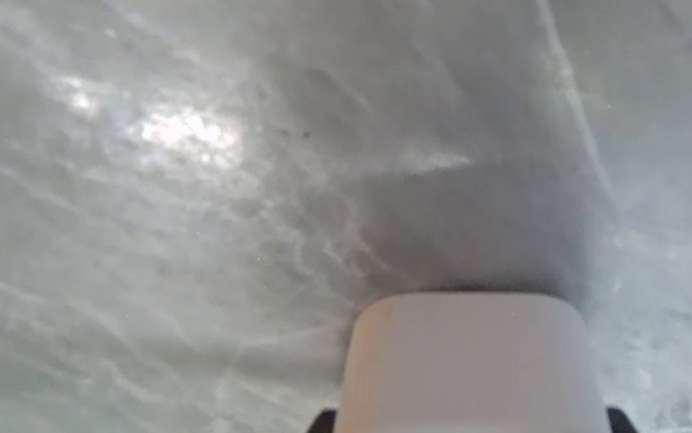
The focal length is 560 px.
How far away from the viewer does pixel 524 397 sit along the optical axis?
0.258ft

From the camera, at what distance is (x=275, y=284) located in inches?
3.82

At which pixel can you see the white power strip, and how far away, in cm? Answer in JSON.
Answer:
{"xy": [468, 409], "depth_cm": 7.8}

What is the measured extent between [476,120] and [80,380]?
3.11 inches

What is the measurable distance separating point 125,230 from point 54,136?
0.052ft

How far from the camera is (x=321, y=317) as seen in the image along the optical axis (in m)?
0.101

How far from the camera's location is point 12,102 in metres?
0.080

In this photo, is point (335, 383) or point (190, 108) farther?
point (335, 383)

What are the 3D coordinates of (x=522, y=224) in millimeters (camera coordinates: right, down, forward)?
(28, 1, 88)

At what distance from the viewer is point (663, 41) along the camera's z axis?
2.65 inches

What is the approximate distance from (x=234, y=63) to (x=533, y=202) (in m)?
0.047

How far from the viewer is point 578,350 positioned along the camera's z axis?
0.282 ft

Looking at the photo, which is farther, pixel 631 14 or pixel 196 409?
pixel 196 409

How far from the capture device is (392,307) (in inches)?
3.76

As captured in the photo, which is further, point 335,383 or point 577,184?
point 335,383

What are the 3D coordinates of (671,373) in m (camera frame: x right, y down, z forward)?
(0.066, 0.030, 0.109)

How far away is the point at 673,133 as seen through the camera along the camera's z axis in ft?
0.248
